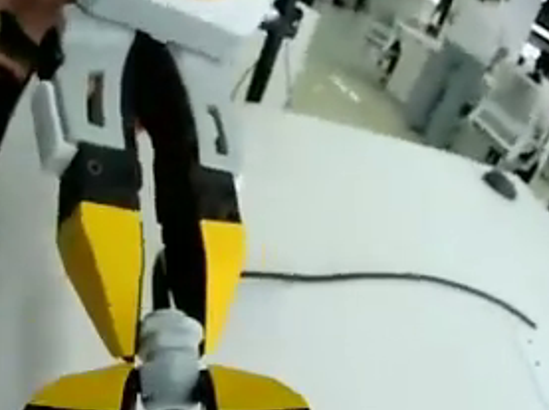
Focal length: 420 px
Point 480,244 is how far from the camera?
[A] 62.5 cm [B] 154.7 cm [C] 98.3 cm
A

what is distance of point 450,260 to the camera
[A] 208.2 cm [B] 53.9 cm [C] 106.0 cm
B

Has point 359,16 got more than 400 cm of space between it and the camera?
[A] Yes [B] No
A

